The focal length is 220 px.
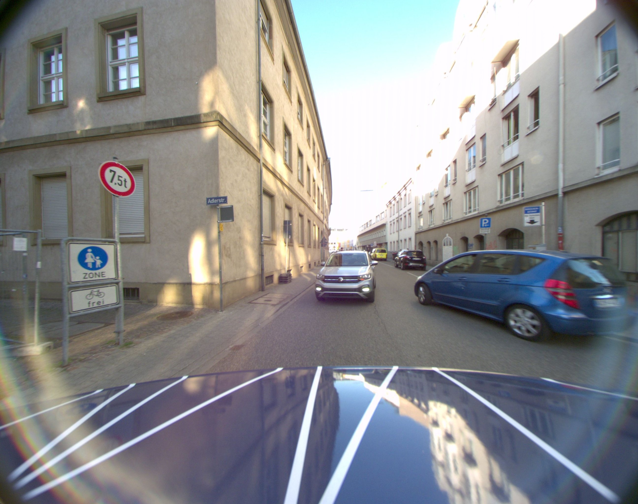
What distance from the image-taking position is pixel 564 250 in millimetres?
7640

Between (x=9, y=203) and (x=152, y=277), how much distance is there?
589cm

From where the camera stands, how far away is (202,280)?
5990 millimetres

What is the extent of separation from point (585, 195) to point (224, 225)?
10.8m

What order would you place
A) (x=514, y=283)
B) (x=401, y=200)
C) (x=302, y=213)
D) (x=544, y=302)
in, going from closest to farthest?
(x=544, y=302) < (x=514, y=283) < (x=302, y=213) < (x=401, y=200)

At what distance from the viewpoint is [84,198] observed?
6.70 meters

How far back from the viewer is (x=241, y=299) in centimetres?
703

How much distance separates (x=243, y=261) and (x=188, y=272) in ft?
5.34

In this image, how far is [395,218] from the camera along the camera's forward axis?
3581cm

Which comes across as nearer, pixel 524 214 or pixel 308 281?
pixel 524 214

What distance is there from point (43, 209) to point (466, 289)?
12.5 m

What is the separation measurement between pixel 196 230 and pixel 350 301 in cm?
465

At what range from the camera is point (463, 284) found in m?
4.92

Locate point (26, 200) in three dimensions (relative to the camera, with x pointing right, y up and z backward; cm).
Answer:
(-935, 173, -714)

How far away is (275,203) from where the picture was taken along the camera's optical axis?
1013cm

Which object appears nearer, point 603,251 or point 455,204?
point 603,251

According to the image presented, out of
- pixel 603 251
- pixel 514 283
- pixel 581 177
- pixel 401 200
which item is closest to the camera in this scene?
pixel 514 283

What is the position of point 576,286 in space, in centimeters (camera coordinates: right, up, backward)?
(369, -46, -323)

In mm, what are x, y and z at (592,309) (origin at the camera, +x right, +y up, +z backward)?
(3828, -774, -3146)

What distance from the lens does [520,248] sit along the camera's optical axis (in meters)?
10.2

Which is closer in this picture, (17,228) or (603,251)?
(603,251)

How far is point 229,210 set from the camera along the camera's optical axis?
6478 millimetres

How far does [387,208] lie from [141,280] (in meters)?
40.1
